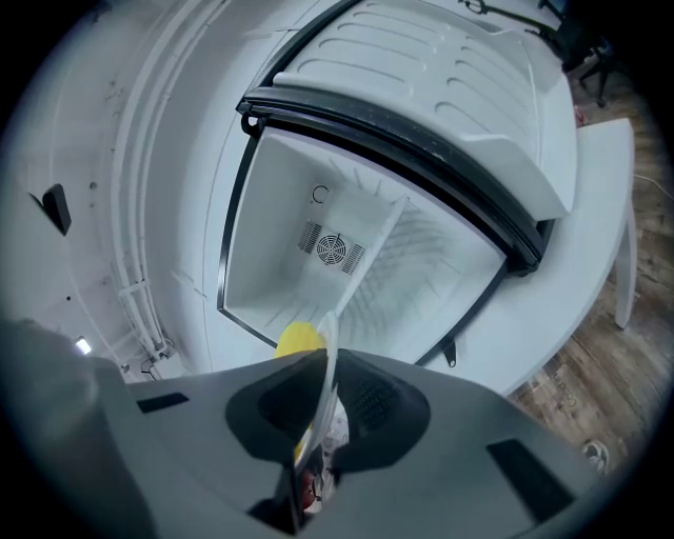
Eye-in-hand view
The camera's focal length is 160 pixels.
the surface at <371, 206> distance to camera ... 0.376 m.
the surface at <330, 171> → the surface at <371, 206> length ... 0.140 m.
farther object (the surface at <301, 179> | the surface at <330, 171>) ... The surface at <301, 179>.
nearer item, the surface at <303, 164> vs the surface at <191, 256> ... The surface at <303, 164>.
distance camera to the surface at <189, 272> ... 1.332 m.
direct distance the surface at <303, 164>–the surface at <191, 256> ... 1.613 m.
